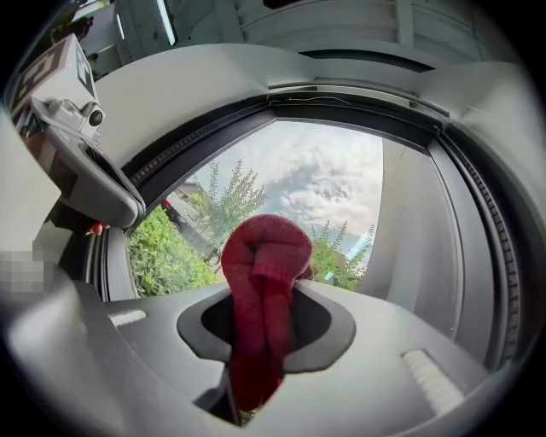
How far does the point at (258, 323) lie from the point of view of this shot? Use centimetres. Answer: That's 6.6 cm.
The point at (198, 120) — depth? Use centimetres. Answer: It's 32.4 cm away.
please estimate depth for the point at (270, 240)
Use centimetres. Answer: Around 8.3 cm.
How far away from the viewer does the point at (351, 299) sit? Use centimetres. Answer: Roughly 6.2 cm from the viewpoint.
